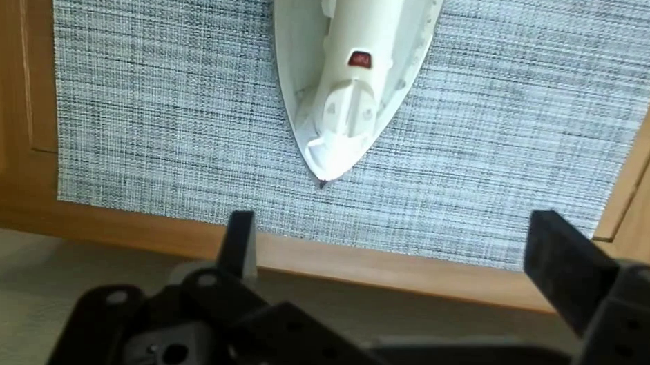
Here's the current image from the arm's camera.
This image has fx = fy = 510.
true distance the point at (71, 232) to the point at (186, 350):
14.6 in
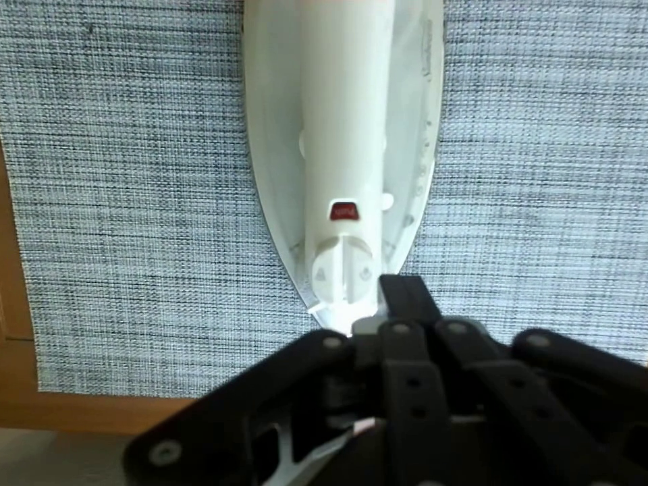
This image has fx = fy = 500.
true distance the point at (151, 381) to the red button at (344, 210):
9.6 in
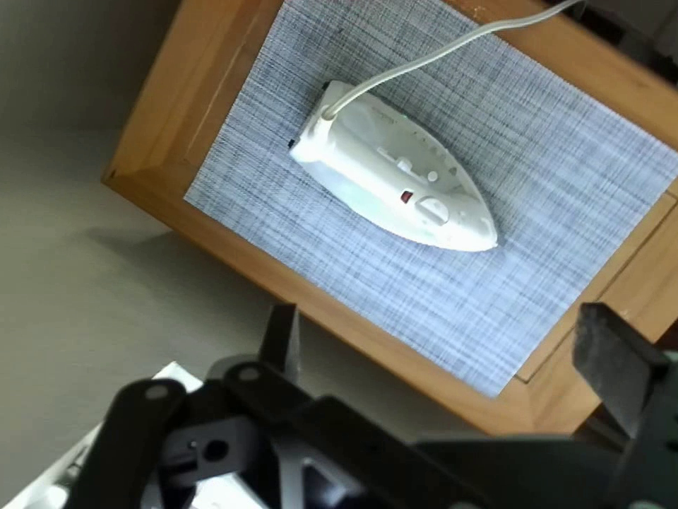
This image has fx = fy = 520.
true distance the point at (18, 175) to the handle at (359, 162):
20.0 in
